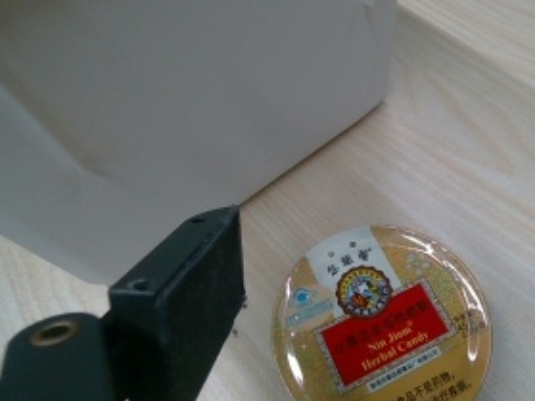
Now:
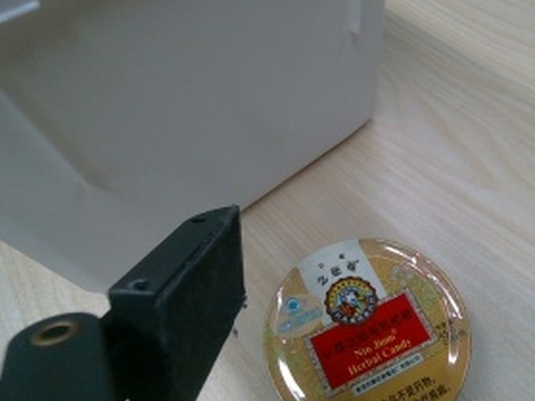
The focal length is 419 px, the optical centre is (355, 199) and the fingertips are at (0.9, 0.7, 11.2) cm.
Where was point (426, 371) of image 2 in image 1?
[445, 366]
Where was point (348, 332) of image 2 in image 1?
[360, 325]
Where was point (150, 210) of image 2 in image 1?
[150, 198]
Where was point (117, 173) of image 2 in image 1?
[114, 159]
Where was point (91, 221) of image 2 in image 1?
[87, 210]
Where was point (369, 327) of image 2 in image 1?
[383, 319]
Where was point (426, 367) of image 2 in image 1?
[445, 361]
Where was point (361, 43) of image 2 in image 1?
[374, 19]
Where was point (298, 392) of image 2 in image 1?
[308, 388]
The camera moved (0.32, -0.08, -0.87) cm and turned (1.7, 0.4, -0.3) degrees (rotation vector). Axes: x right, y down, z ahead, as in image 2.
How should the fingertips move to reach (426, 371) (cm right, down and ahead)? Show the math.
Match in image 1: (445, 366)
Lens distortion: small
Corrected for the turn = (445, 366) rotated by (-1.7, -0.4, 0.3) degrees = (442, 381)
Disparity in x = 442 - 426 = 16 px
Pixels from centre = 442 - 355 = 87 px
Depth = (focal length * move right - pixels from centre * move ahead) / disparity = (419 * 0.32 - 87 * (-0.87)) / 16 = (134.08 - (-75.69)) / 16 = 209.77 / 16 = 13.1 cm
Right of the camera = (x - centre x) * depth / focal length = (426 - 355) * 13.1 / 419 = 2.2 cm
Down from the camera = (y - centre y) * depth / focal length = (371 - 199) * 13.1 / 419 = 5.4 cm
From the fingertips = (right, down, depth) - fingertips = (2.2, 5.4, 13.1) - (0.9, 0.7, 11.2) = (1.3, 4.7, 1.9) cm
Would the fingertips close on that exact spot? no
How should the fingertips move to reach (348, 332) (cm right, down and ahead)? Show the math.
Match in image 1: (360, 325)
Lens distortion: small
Corrected for the turn = (360, 325) rotated by (-1.7, -0.4, 0.3) degrees = (356, 339)
Disparity in x = 356 - 348 = 8 px, too small to triangulate
Depth ≈ 13.9 cm
Right of the camera = (x - centre x) * depth / focal length = (348 - 355) * 13.9 / 419 = -0.2 cm
Down from the camera = (y - centre y) * depth / focal length = (332 - 199) * 13.9 / 419 = 4.4 cm
From the fingertips = (right, down, depth) - fingertips = (-0.2, 4.4, 13.9) - (0.9, 0.7, 11.2) = (-1.1, 3.7, 2.7) cm
Would the fingertips close on that exact spot? no
